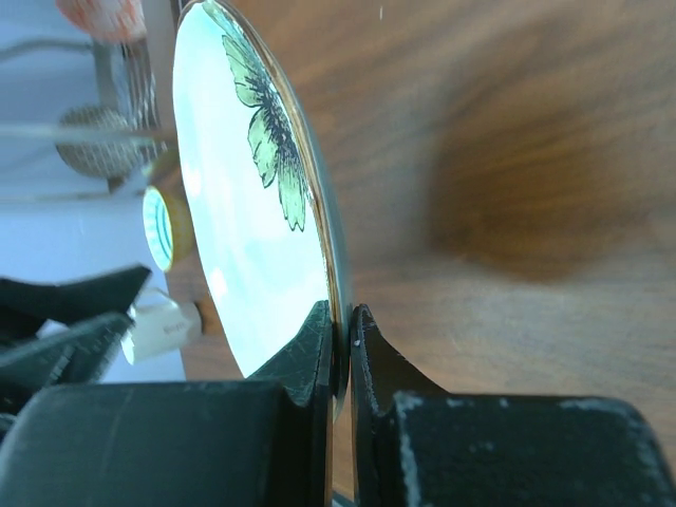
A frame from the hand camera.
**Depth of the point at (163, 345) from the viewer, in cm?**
64.0 cm

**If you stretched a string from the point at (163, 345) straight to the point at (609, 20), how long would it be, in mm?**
653 mm

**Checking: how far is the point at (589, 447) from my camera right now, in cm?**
3.0 cm

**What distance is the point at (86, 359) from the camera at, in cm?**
26.2 cm

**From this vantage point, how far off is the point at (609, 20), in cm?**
18.9 cm

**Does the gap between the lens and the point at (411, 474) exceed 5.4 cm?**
no

